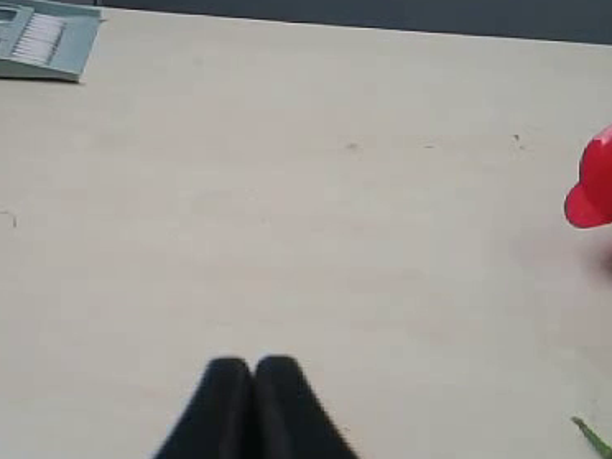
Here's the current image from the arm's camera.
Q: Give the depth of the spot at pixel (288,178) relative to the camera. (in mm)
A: 474
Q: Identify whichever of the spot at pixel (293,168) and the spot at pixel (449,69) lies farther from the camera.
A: spot at pixel (449,69)
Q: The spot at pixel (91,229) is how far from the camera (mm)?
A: 420
